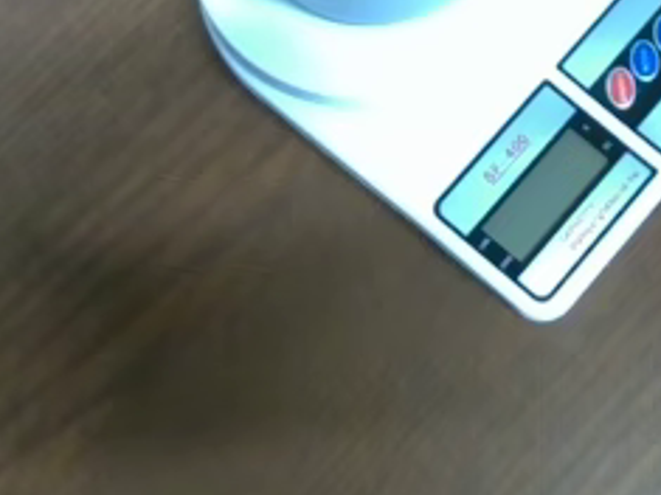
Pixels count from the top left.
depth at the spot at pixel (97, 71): 41 cm
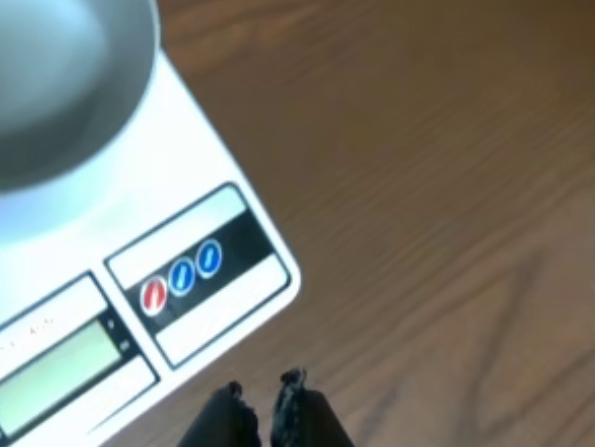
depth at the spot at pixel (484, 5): 39 cm
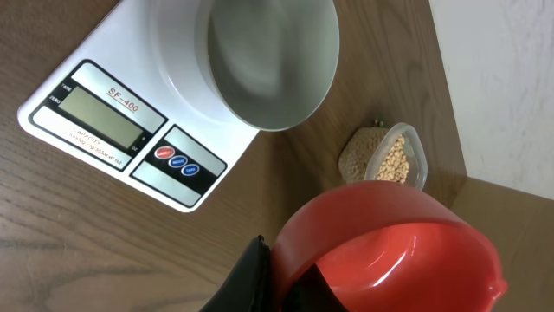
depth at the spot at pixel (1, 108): 18 cm
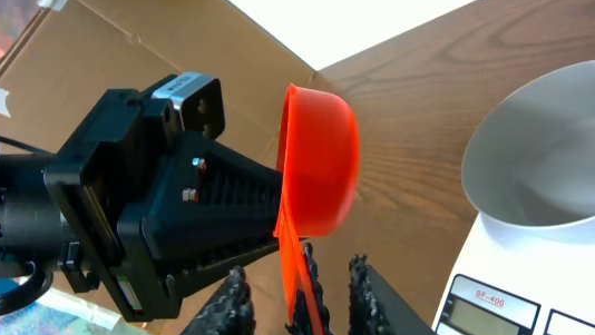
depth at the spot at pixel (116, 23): 82 cm
